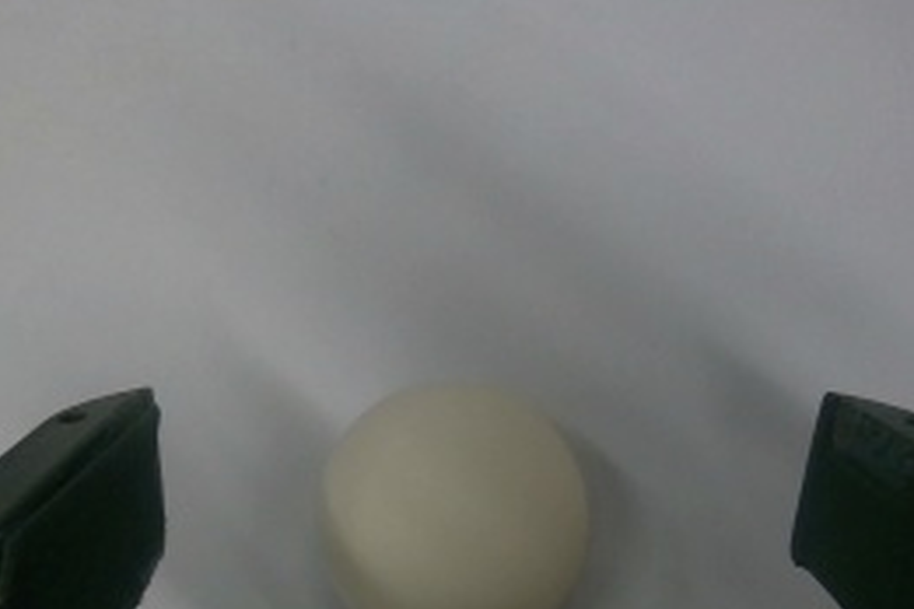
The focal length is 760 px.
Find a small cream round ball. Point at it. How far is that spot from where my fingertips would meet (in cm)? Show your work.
Where the fingertips would meet: at (461, 432), depth ≈ 11.2 cm
Small cream round ball: at (457, 516), depth ≈ 10.3 cm
Forward = object depth − fingertip depth = 10.3 − 11.2 = -0.9 cm
Right of the fingertips ≈ -0.1 cm
Down from the fingertips ≈ 1.1 cm
Total distance = √(forward² + right² + down²) = √((-0.9)² + (-0.1)² + 1.1²) = 1.4 cm
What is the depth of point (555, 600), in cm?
10.7
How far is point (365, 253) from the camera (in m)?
0.148
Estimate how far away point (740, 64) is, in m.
0.156
